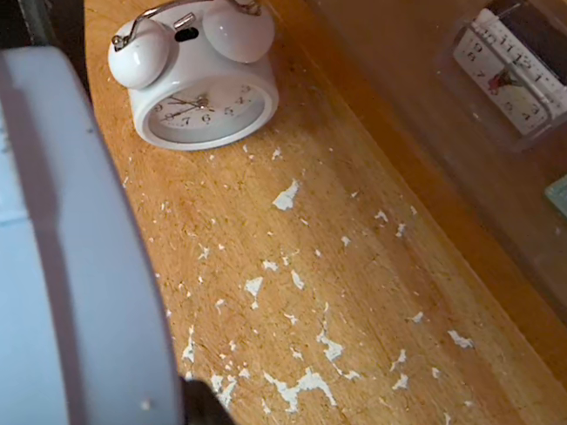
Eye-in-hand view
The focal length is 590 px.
- Estimate how far the spot at pixel (494, 201) lies from the spot at pixel (235, 383) in the physical scene. Use a full sentence.
- The actual distance between the spot at pixel (235, 383) and the spot at pixel (494, 201) is close to 166 mm.
- Would the spot at pixel (235, 383) be farther from the viewpoint than the spot at pixel (97, 207)?
- Yes.
- How far off is the spot at pixel (24, 84) from the spot at pixel (39, 394)? Use a full sentence.
- The distance from the spot at pixel (39, 394) to the spot at pixel (24, 84) is 47 mm.
- the spot at pixel (417, 297) or the spot at pixel (39, 394) nearer to camera
Use a full sentence.
- In the depth comparison of the spot at pixel (417, 297) and the spot at pixel (39, 394), the closer one is the spot at pixel (39, 394).
- Quick one: depth of the spot at pixel (494, 201)? Use a full sentence.
- In camera coordinates, the spot at pixel (494, 201) has a depth of 384 mm.
- distance from camera to the spot at pixel (390, 410)? Use a full sentence.
- The spot at pixel (390, 410) sits 364 mm from the camera.
